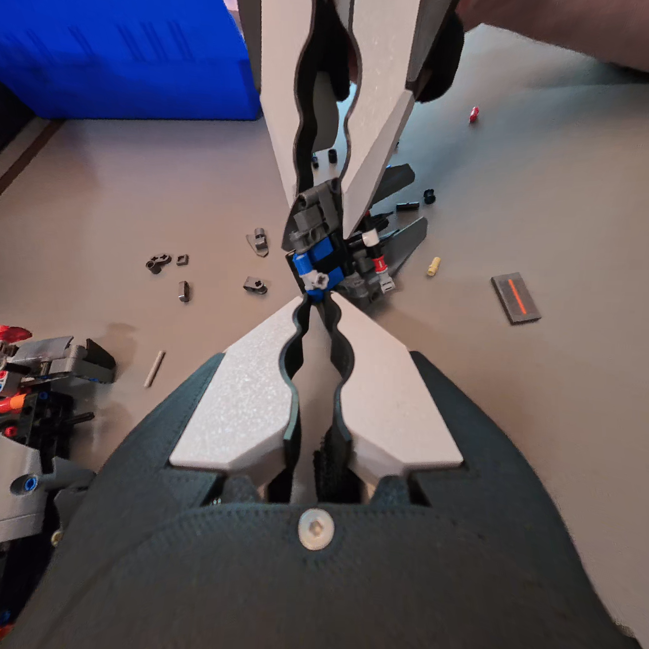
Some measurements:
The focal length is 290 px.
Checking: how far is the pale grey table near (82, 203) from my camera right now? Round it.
I'd estimate 10 inches.
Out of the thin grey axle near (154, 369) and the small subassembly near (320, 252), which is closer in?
The small subassembly is closer.
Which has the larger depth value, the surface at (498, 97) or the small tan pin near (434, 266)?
I think the surface at (498, 97).
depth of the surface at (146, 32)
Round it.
It's roughly 9 inches from the lens.
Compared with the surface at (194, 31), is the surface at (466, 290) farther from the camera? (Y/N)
N.
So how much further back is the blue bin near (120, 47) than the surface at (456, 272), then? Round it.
I'd say 2 inches.
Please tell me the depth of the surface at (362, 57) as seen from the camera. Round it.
5 inches, roughly.
